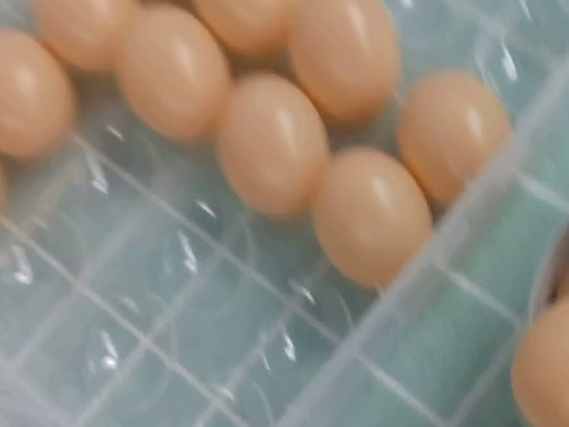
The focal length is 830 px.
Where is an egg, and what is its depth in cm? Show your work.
Pixel: (373, 217)
Edges: (328, 257), (406, 171)
Apparent size = √((406 - 328)² + (257 - 171)²) = 116 px
True size ≈ 4.2 cm
Distance = focal length · true size / apparent size = 830 · 4.2 / 116 = 30.1 cm
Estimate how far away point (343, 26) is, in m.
0.316
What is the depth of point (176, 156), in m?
0.364
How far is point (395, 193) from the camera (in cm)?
29.4
